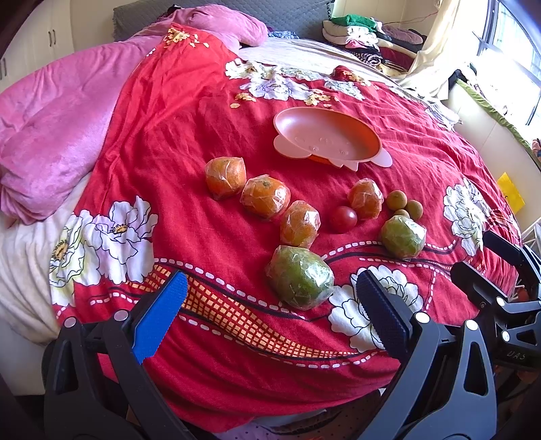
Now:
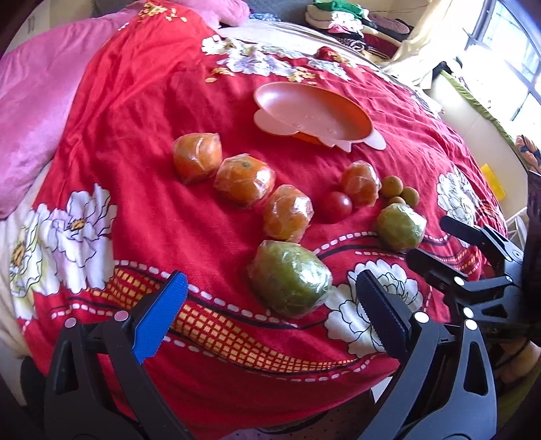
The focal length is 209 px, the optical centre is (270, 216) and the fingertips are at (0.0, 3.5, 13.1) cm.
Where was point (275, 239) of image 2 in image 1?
[288, 244]
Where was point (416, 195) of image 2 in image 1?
[420, 208]
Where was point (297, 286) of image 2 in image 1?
[302, 281]
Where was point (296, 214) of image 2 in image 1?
[306, 224]
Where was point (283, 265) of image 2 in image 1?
[292, 264]
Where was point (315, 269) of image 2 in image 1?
[319, 268]
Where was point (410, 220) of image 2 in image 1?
[409, 229]
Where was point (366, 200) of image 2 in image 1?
[370, 213]
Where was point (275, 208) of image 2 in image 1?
[289, 219]
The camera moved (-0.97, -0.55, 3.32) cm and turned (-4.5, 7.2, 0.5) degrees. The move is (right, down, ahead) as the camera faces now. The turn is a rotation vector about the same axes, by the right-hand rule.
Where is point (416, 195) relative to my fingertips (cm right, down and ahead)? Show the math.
In image 1: (420, 208)
Lens distortion: large, but it mostly cancels out here
With the camera's turn undone = (420, 208) rotated by (4.5, -7.2, -0.5) degrees = (384, 192)
Parallax in x = 384 - 416 = -32 px
Pixels from centre = 384 - 270 = 114 px
Depth = (focal length * move right - pixels from centre * move ahead) / parallax = (209 * (-0.97) - 114 * 3.32) / (-32) = (-202.73 - 378.48) / (-32) = -581.21 / (-32) = 18.2 cm
Right of the camera: about 15.6 cm
Down from the camera: about -2.2 cm
Offset = (right, down, depth) - fingertips = (15.6, -2.2, 18.2) - (0.0, 3.5, 13.1) = (15.6, -5.7, 5.1) cm
Between the fingers? no
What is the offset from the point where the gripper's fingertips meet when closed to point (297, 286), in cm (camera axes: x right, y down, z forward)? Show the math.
In image 1: (302, 281)
Lens distortion: small
With the camera's turn undone = (302, 281) rotated by (4.5, -7.2, -0.5) degrees = (276, 263)
Parallax in y = 263 - 286 = -23 px
Pixels from centre = 263 - 216 = 47 px
Depth = (focal length * move down - pixels from centre * move ahead) / parallax = (209 * (-0.55) - 47 * 3.32) / (-23) = (-114.95 - 156.04) / (-23) = -270.99 / (-23) = 11.8 cm
Right of the camera: about 1.6 cm
Down from the camera: about 4.1 cm
Offset = (right, down, depth) - fingertips = (1.6, 4.1, 11.8) - (0.0, 3.5, 13.1) = (1.6, 0.6, -1.3) cm
Between the fingers? yes
